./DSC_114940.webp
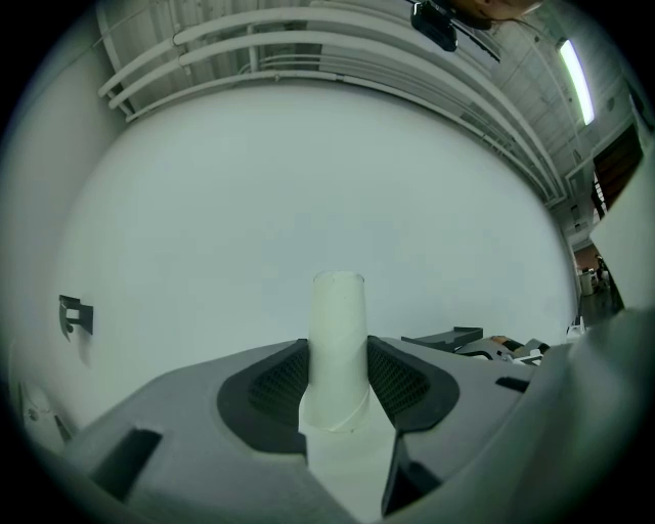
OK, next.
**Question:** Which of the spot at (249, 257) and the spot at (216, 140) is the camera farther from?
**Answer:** the spot at (216, 140)

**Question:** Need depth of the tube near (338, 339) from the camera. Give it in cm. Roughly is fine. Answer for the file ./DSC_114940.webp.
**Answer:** about 10 cm

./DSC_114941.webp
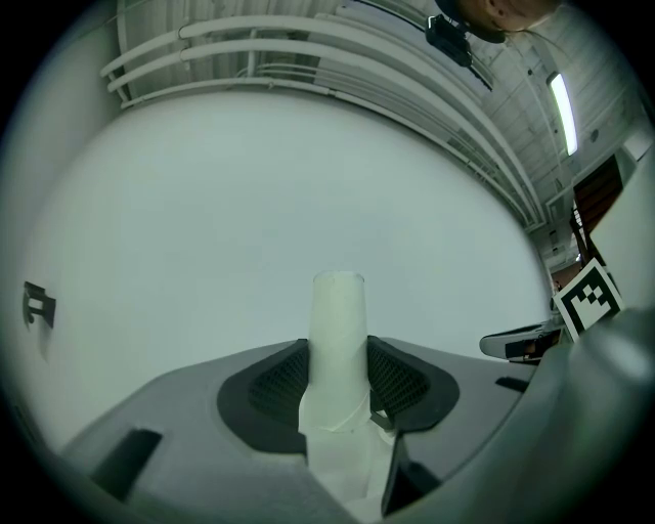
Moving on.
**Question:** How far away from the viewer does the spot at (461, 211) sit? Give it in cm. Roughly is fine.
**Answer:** about 70 cm

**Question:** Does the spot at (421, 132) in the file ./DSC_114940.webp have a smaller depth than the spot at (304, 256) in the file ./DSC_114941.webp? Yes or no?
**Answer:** no

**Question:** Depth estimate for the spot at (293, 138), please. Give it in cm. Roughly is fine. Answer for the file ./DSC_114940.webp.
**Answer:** about 48 cm

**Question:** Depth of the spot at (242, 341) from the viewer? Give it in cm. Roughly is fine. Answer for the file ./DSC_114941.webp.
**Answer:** about 25 cm

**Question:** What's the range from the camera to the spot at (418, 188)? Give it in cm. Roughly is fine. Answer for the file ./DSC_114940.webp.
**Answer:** about 48 cm

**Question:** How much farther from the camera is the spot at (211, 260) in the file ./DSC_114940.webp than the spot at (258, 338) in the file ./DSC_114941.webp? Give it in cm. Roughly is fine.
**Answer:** 6 cm

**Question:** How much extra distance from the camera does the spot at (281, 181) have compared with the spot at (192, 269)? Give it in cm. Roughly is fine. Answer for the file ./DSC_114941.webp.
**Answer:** about 15 cm

